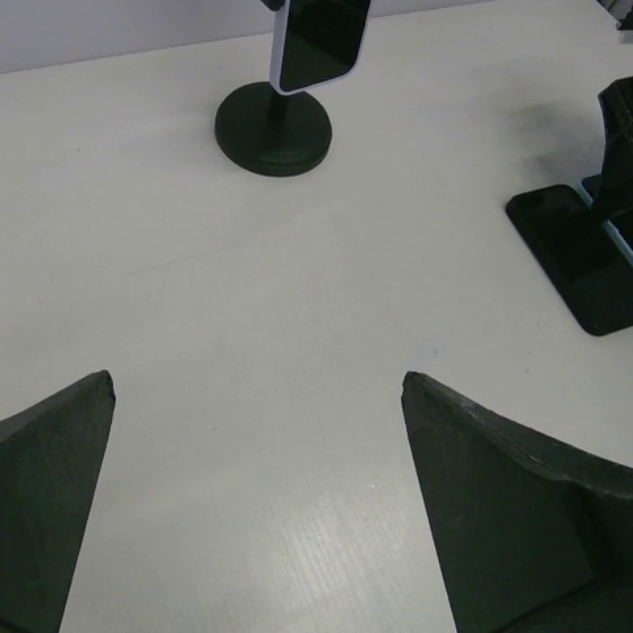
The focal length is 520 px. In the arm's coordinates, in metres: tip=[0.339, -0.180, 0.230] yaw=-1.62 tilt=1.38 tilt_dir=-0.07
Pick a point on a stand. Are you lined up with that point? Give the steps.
Stand: pixel (276, 135)
Spot straight below the gripper: (221, 507)
Offset right in the image ≈ 0.036 m
Offset up in the image ≈ 0.324 m
Image right, in the arm's axes = (cos(yaw), sin(yaw)) = (cos(-1.62), sin(-1.62)) = (-0.049, -0.999)
Image up, in the arm's axes = (-sin(yaw), cos(yaw)) = (0.999, -0.049)
Move = offset right × image right + offset up × image up = 0.036 × (-0.049, -0.999) + 0.324 × (0.999, -0.049) = (0.322, -0.052) m
New position = tip + move = (0.339, -0.180) + (0.322, -0.052) = (0.661, -0.232) m
Length of the move = √(0.322² + (-0.052)²) = 0.326 m
Lined up (within 0.02 m)? 0.326 ≥ 0.02, so no
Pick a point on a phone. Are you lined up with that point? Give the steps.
Phone: pixel (319, 33)
Spot straight below the gripper: (221, 507)
Offset right in the image ≈ 0.050 m
Offset up in the image ≈ 0.290 m
Image right, in the arm's axes = (cos(yaw), sin(yaw)) = (cos(-1.62), sin(-1.62)) = (-0.049, -0.999)
Image up, in the arm's axes = (-sin(yaw), cos(yaw)) = (0.999, -0.049)
Move = offset right × image right + offset up × image up = 0.050 × (-0.049, -0.999) + 0.290 × (0.999, -0.049) = (0.287, -0.064) m
New position = tip + move = (0.339, -0.180) + (0.287, -0.064) = (0.626, -0.244) m
Length of the move = √(0.287² + (-0.064)²) = 0.294 m
Lined up (within 0.02 m)? 0.294 ≥ 0.02, so no
